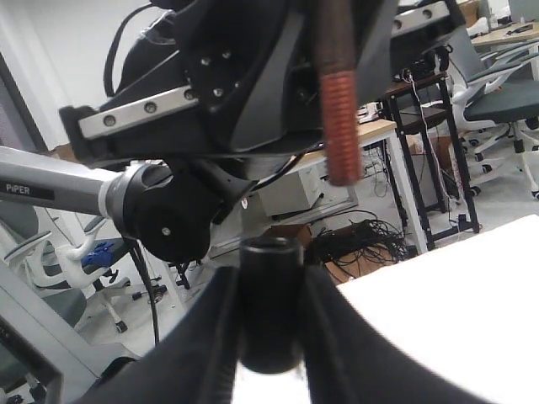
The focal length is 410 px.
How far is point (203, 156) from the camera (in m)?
0.17
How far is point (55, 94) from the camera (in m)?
3.79
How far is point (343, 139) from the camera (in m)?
0.10
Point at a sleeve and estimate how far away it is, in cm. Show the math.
Pixel: (269, 337)
Edge pixels: (266, 374), (273, 237)
Size in the image = sqrt((273 - 266)^2 + (374 - 237)^2) = 137 px
True size: about 3.5 cm
Depth = focal length * true size / size in the image = 410 * 3.5 / 137 = 10.5 cm
